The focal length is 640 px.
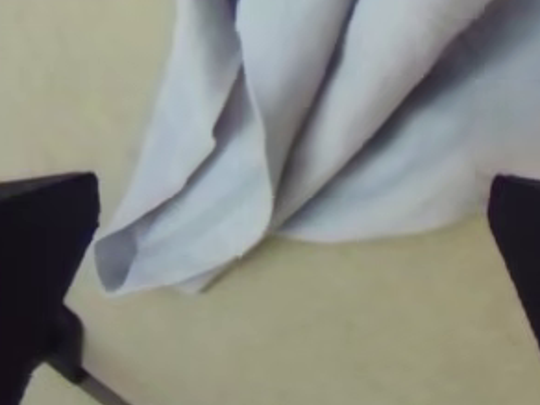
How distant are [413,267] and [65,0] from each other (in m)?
0.153

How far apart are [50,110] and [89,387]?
155 millimetres

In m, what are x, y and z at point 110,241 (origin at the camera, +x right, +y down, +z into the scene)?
(-0.062, 0.017, 0.245)

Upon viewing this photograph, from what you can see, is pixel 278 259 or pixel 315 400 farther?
pixel 315 400

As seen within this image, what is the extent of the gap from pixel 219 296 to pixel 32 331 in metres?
0.151

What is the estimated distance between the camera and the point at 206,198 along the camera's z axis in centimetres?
22.1

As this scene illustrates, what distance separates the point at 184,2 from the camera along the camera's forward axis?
185 millimetres

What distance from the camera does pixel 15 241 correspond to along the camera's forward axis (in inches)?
3.31

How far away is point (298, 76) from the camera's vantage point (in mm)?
175

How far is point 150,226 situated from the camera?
0.790 ft

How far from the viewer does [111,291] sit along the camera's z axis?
0.835ft

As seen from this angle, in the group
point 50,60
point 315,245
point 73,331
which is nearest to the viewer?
point 315,245

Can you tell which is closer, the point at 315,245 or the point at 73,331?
the point at 315,245

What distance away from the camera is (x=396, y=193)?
0.186 metres

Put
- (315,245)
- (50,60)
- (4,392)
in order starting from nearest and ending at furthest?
(4,392) < (315,245) < (50,60)

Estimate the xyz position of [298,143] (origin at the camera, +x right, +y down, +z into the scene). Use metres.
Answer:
(0.009, -0.018, 0.191)

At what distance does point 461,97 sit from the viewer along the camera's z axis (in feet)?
0.536

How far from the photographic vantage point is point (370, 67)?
170 mm

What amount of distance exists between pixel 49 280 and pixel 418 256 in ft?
0.410

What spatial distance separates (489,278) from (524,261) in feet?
0.292

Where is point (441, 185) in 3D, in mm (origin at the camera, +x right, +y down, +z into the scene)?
(48, -4, 177)

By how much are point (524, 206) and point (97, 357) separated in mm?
253

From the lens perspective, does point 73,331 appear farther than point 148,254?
Yes
